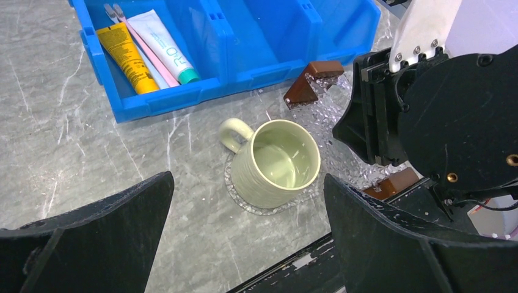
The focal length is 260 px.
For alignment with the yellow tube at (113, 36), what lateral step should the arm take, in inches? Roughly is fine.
Probably 8 inches to the left.
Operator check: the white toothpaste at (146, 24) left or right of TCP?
Easy: left.
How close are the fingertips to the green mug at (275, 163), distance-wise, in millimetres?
That's about 257 millimetres.
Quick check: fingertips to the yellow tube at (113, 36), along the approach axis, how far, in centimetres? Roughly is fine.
The yellow tube at (113, 36) is 29 centimetres ahead.
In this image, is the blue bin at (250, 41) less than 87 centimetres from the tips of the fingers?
yep
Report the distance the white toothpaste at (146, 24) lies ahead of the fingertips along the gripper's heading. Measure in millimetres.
Roughly 332 millimetres.
